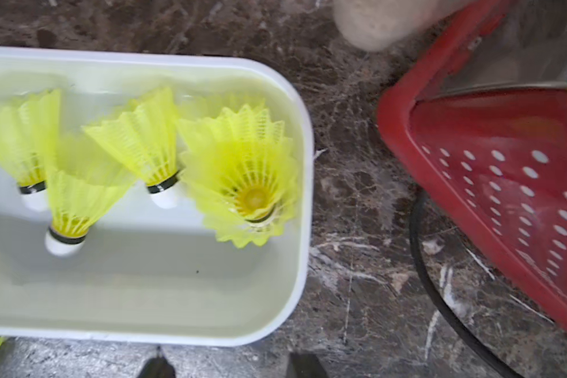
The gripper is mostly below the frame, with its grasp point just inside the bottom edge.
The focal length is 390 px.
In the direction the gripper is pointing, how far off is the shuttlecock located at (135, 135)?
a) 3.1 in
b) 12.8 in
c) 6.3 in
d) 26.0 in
c) 6.3 in
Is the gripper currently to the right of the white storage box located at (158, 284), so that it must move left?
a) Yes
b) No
a) Yes
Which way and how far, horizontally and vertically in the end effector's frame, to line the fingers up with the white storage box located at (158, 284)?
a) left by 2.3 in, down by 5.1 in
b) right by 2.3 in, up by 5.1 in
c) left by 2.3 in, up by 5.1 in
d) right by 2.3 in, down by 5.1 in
a) left by 2.3 in, down by 5.1 in
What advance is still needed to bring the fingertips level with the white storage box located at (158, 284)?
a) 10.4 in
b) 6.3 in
b) 6.3 in
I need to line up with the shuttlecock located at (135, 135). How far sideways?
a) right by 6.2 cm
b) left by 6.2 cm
b) left by 6.2 cm
